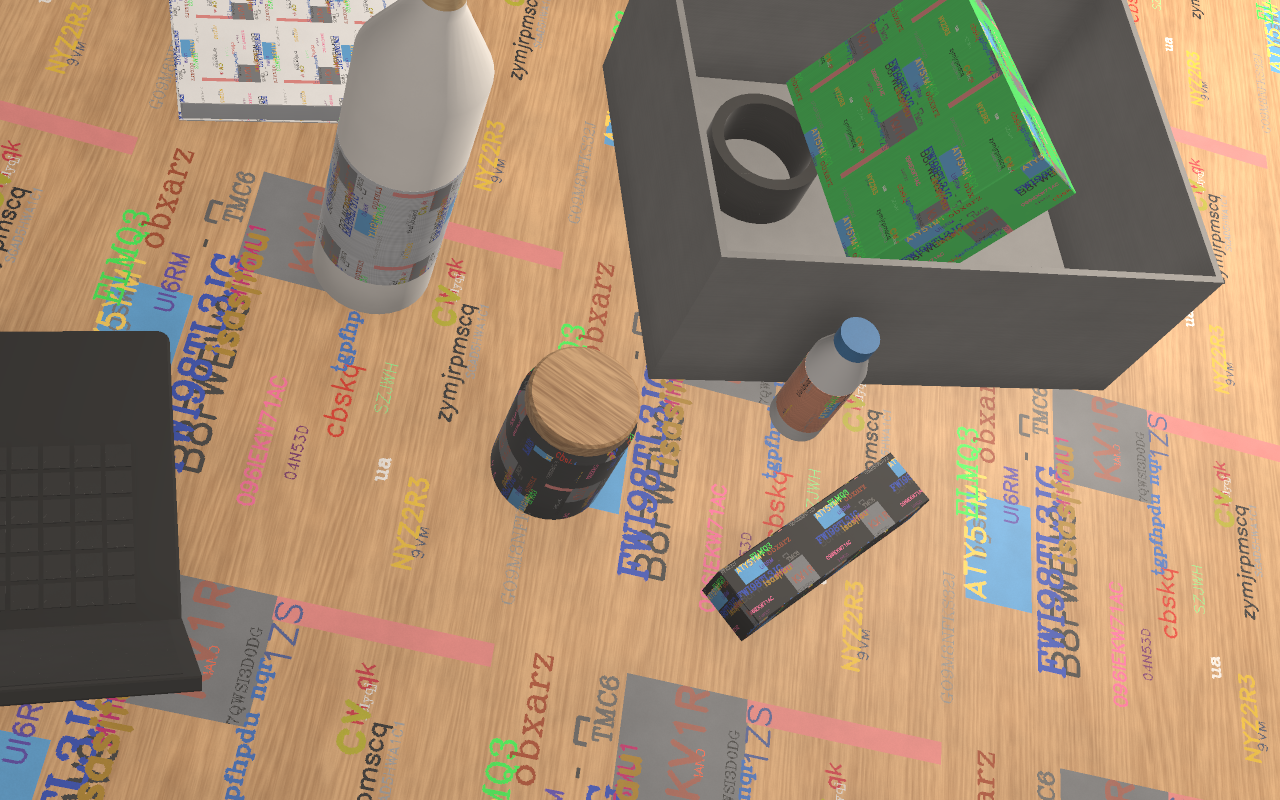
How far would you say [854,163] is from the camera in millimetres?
1204

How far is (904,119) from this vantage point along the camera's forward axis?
3.902 ft

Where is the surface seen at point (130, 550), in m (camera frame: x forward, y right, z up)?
(1.002, -0.325, -0.096)

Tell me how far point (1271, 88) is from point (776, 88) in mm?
546

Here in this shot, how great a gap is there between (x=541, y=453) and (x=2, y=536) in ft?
1.118

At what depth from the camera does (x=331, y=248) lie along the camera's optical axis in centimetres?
110.1

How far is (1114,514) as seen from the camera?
125.5 cm

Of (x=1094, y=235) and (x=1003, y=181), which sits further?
(x=1094, y=235)

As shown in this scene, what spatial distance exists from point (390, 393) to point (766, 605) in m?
0.305

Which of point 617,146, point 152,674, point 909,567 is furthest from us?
point 617,146

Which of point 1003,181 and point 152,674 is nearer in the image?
point 152,674

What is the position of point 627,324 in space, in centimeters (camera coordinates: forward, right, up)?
(120.7, -1.0, 5.8)

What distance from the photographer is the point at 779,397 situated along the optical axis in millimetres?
1188

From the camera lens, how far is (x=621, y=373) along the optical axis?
1048 millimetres

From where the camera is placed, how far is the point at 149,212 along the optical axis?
1134 millimetres

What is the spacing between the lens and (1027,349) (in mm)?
1227

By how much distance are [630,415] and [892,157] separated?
0.312 metres
